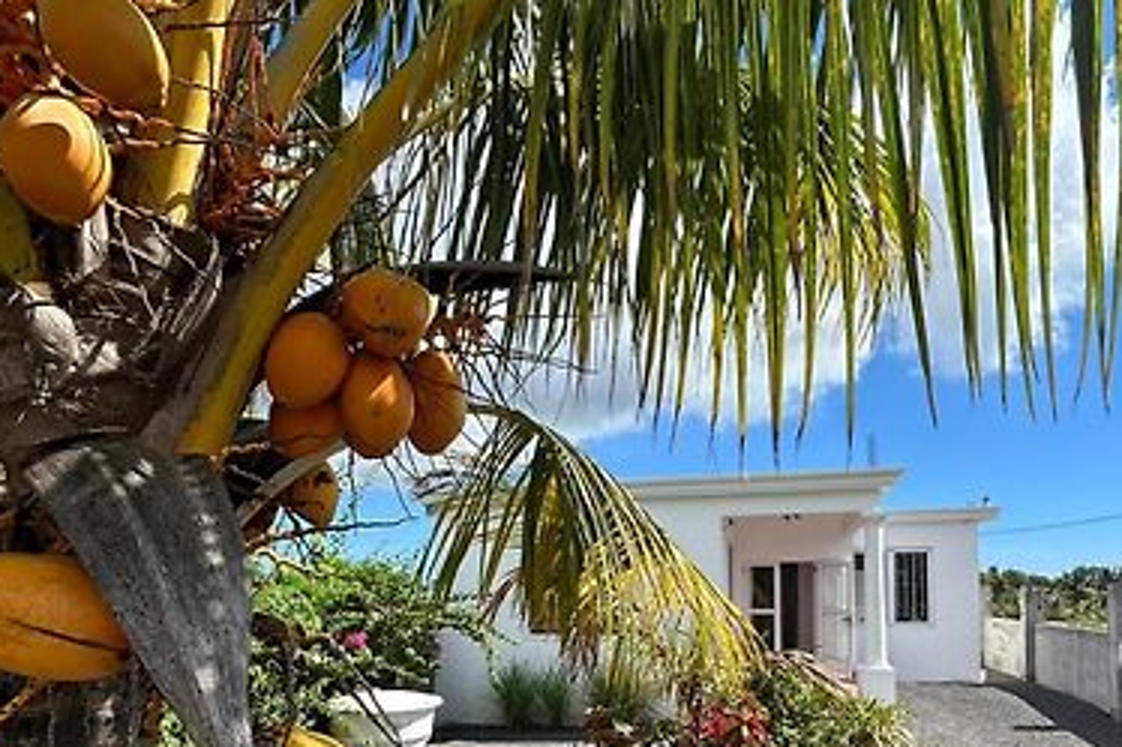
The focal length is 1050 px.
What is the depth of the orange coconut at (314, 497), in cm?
213.5
